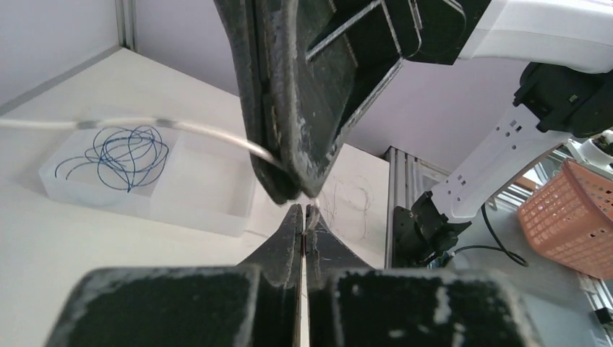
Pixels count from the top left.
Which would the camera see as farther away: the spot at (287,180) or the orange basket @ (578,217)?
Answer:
orange basket @ (578,217)
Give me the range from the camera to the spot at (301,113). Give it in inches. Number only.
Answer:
3
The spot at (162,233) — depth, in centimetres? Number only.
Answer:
47
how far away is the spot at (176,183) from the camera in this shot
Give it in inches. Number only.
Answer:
21
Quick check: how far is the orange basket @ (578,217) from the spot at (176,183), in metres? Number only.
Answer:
0.82
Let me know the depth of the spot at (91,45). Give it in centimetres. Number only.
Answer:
67
